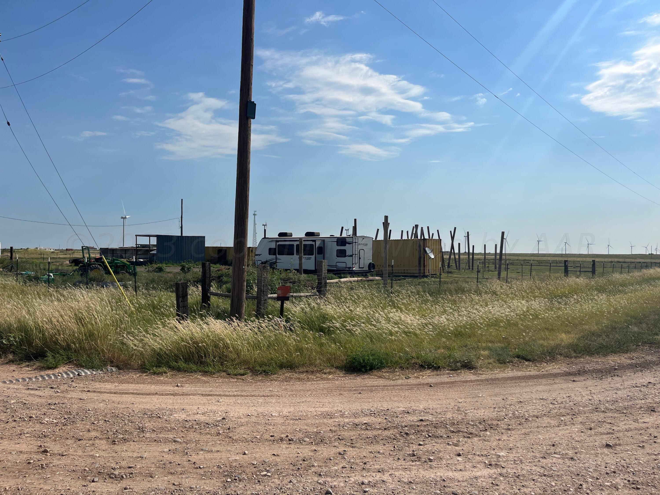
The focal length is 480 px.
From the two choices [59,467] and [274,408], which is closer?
[59,467]

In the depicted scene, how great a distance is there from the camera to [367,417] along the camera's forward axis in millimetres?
5047

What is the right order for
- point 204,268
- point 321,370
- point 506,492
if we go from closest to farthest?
point 506,492
point 321,370
point 204,268

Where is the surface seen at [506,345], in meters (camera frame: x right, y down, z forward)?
(3.12, 1.73, 8.52)

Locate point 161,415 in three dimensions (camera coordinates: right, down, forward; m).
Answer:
(-1.78, 1.78, 5.09)

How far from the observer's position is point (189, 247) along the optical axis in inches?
1745

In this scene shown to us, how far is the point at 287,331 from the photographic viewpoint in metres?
8.42

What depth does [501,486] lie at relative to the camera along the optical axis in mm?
3508

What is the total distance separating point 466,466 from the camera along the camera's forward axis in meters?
3.84

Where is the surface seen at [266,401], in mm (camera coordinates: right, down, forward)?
(-749, 1800, 5648)

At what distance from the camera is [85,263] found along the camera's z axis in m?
23.9

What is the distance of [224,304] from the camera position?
10.7 m

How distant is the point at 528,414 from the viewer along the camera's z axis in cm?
514

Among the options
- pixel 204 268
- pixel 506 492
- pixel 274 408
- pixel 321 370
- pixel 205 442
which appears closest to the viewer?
pixel 506 492

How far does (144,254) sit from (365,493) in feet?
152

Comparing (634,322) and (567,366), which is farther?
(634,322)

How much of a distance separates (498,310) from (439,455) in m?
7.44

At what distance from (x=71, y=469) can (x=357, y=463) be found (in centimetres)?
227

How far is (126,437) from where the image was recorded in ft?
14.7

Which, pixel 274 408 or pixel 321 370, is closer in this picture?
pixel 274 408

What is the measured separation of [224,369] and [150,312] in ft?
12.2

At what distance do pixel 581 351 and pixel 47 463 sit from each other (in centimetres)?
795

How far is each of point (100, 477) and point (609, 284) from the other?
20587 millimetres
